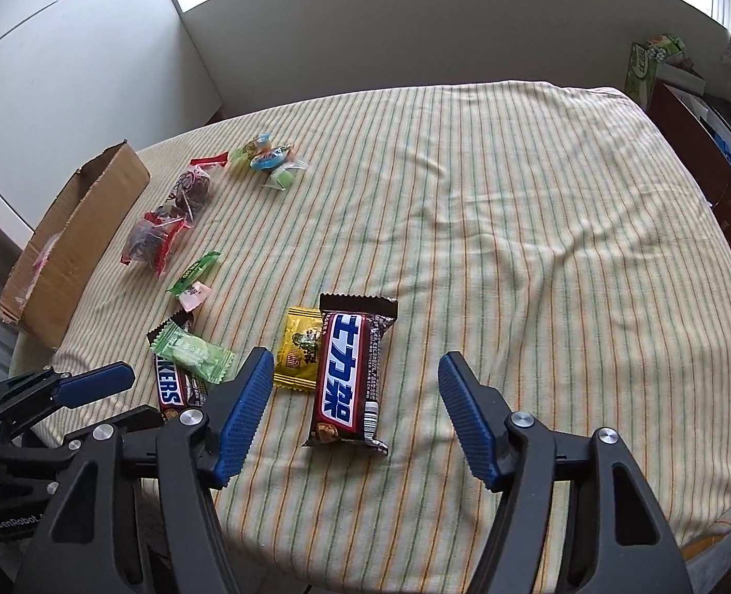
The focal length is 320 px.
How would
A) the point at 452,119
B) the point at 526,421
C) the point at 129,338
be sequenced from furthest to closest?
the point at 452,119, the point at 129,338, the point at 526,421

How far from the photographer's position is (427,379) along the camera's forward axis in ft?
0.485

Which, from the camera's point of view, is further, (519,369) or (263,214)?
(263,214)

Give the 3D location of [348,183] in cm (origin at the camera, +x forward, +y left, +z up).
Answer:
(23.2, 1.2, 8.6)

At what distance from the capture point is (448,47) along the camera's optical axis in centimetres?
53.3

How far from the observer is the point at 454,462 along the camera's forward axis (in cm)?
12.7

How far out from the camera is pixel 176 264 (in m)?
0.228

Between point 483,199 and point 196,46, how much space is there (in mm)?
857

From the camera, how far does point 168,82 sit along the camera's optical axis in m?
0.516

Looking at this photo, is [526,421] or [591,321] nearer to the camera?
[526,421]

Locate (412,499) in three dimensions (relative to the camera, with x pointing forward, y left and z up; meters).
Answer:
(0.122, -0.022, -0.091)

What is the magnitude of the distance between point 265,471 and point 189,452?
0.299ft

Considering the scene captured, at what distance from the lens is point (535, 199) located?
188 mm

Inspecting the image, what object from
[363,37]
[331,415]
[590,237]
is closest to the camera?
[331,415]

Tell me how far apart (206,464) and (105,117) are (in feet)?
2.239

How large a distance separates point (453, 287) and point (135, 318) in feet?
0.773

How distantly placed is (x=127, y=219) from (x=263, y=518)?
34.7 cm

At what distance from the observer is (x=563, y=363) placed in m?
0.135

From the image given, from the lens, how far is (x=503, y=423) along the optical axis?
0.247 ft

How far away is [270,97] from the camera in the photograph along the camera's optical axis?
0.705m

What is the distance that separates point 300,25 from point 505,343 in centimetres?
76.7

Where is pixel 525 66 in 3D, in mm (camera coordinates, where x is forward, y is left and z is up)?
(528, -384, 524)

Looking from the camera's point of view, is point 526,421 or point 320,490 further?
point 320,490
